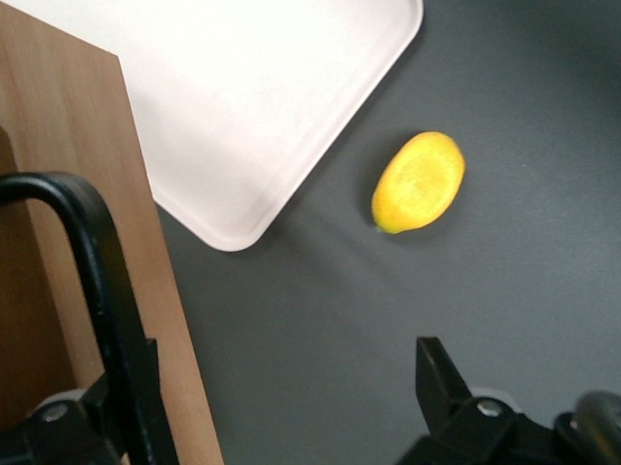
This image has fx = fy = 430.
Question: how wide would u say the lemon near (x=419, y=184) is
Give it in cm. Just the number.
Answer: 5.3

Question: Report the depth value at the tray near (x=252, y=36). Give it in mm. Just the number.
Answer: 358

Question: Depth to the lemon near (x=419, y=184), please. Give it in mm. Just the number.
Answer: 317

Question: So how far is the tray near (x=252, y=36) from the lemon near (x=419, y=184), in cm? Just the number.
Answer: 18.3

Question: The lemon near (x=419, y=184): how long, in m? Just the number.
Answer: 0.085

